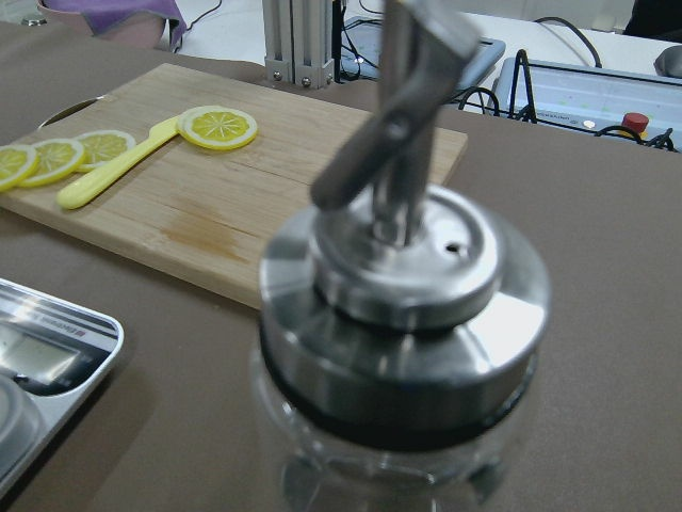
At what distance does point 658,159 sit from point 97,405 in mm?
467

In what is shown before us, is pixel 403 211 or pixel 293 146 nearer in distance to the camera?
pixel 403 211

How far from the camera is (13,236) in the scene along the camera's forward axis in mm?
334

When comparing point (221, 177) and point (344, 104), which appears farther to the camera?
point (344, 104)

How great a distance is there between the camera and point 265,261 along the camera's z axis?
9.6 cm

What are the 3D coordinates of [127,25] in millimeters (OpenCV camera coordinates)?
(-332, -354, 759)

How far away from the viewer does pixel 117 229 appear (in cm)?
32.1

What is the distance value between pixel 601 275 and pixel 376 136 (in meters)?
0.295

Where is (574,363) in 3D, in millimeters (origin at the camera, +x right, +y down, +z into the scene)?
(128, 60, 271)

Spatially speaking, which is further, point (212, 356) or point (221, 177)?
point (221, 177)

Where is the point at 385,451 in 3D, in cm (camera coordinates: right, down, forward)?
(0.8, 3.8, 9.5)

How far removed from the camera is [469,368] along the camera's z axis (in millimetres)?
85

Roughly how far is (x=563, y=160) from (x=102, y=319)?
375mm

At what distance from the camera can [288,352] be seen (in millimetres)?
90

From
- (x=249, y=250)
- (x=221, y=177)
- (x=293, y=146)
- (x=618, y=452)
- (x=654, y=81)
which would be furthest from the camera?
(x=654, y=81)

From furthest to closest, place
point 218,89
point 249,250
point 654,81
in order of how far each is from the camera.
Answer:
point 654,81 → point 218,89 → point 249,250

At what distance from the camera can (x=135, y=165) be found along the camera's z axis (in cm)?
37.6

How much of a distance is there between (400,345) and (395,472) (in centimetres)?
5.2

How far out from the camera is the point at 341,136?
1.371 feet

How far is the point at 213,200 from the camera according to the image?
1.138 ft

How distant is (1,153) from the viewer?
1.213 feet

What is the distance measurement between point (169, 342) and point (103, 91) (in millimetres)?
342

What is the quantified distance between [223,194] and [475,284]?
28.9 cm
